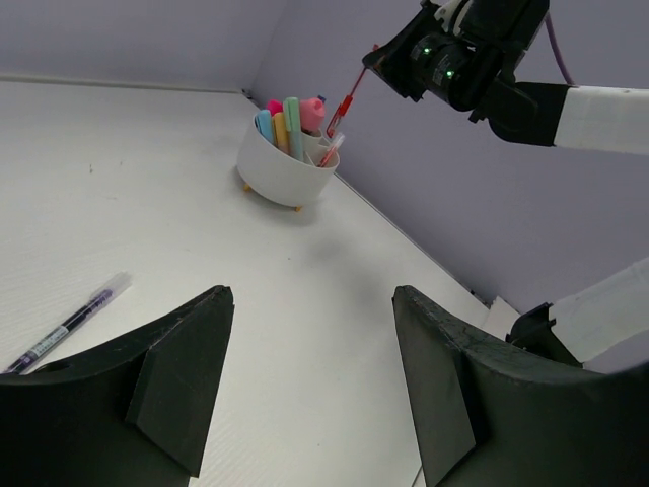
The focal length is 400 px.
- How far is the spot at (x=141, y=244) from where the picture was taken, in mm? Just the number.
= 434
- Could you estimate how far the spot at (x=281, y=403) is from the camera, in mm? Just the number.
= 379
- Tell me the distance between the camera and the spot at (x=420, y=42). Report lengths in mm. Just the number.
= 445
- Which is further into the scene, the spot at (x=116, y=449) or the spot at (x=244, y=219)?
= spot at (x=244, y=219)
- The spot at (x=261, y=273) vs the spot at (x=330, y=49), which is nearer the lens?
= spot at (x=261, y=273)
- What is the Euclidean distance between the spot at (x=281, y=403) and the spot at (x=261, y=273), in mm? Just the number.
= 171
